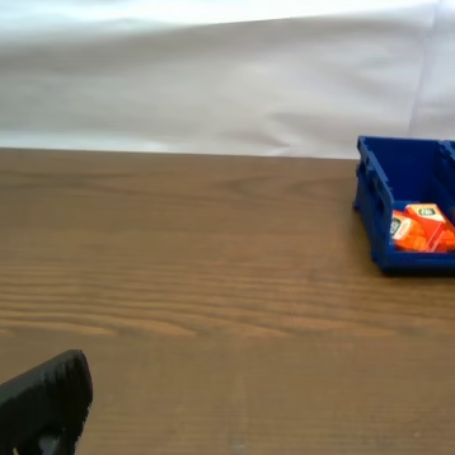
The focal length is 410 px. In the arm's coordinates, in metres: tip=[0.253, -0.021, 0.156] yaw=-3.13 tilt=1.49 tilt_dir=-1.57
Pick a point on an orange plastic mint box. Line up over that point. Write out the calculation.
Orange plastic mint box: pixel (435, 224)
Where the gripper would land: below the image
Error right in the image ≈ 0.138 m
Error up in the image ≈ 0.280 m
Image right, in the arm's axes = (cos(yaw), sin(yaw)) = (cos(-3.13), sin(-3.13)) = (-1.000, -0.012)
Image up, in the arm's axes = (-sin(yaw), cos(yaw)) = (0.012, -1.000)
Move = error right * image right + error up * image up = 0.138 * (-1.000, -0.012) + 0.280 * (0.012, -1.000) = (-0.135, -0.282) m
Goal = tip + move = (0.253, -0.021) + (-0.135, -0.282) = (0.118, -0.303) m
Distance to move = sqrt((-0.135)^2 + (-0.282)^2) = 0.313 m
Lined up before moving (within 0.02 m)? 0.313 >= 0.02, so no
